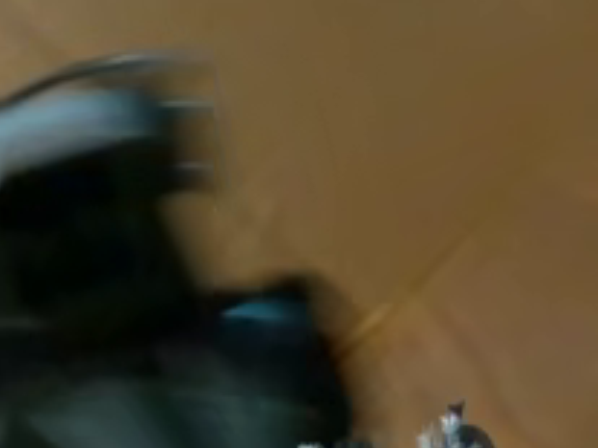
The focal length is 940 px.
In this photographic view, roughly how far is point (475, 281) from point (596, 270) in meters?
0.173

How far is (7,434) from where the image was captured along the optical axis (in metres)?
0.222

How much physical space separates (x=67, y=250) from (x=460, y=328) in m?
0.735

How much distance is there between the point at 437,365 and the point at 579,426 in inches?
8.87

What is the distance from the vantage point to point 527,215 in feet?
3.178

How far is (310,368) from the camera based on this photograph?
10.07 inches

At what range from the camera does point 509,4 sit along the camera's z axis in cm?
99.5

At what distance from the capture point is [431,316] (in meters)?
0.981

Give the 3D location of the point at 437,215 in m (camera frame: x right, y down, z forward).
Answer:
(0.159, -0.010, 1.054)

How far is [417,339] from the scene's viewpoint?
0.969m

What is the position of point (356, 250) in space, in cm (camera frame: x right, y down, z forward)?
(6.7, 2.8, 104.9)

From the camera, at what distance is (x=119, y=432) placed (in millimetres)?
209

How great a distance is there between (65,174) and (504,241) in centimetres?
80.4

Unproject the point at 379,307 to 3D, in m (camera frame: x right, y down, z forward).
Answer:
(0.095, 0.094, 1.070)

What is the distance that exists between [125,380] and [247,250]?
2.660 feet

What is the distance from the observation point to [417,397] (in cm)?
89.2

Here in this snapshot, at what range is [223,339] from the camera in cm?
22.6

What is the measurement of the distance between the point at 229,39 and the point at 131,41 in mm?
97
